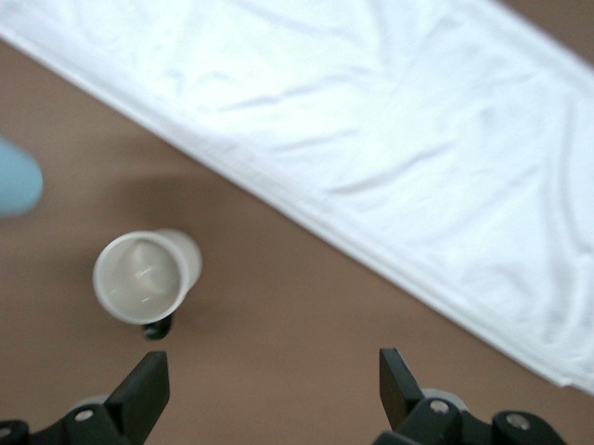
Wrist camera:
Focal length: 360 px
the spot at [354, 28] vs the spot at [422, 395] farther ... spot at [354, 28]
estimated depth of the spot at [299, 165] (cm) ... 44.0
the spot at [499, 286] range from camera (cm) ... 46.1
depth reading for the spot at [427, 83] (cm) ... 43.7
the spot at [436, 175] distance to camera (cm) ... 44.7
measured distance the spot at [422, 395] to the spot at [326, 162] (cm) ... 35.1
